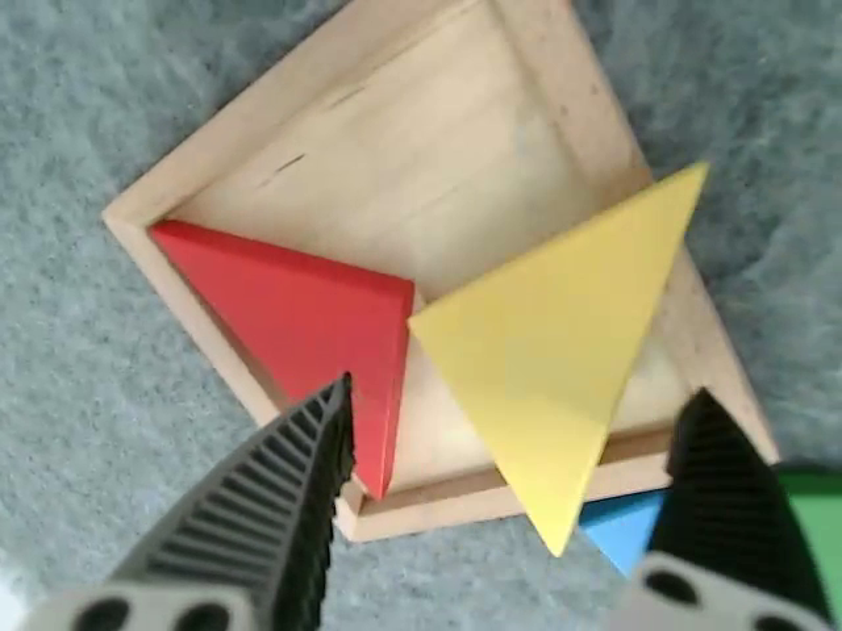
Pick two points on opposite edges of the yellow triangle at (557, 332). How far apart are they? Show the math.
Physical size ~ 3.8 cm
Opposite edges: (452, 292), (634, 361)
Size in the image = sqrt((634 - 452)**2 + (361 - 292)**2) = 195 px
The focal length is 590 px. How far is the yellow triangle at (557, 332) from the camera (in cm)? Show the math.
Depth = focal length * physical size / size in the image = 590 * 3.8 / 195 = 11.5 cm
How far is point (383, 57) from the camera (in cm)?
11.7
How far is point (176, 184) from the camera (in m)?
0.143
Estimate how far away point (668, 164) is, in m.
0.114
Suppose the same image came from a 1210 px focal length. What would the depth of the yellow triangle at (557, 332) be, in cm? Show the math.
Depth = focal length * physical size / size in the image = 1210 * 3.8 / 195 = 23.6 cm
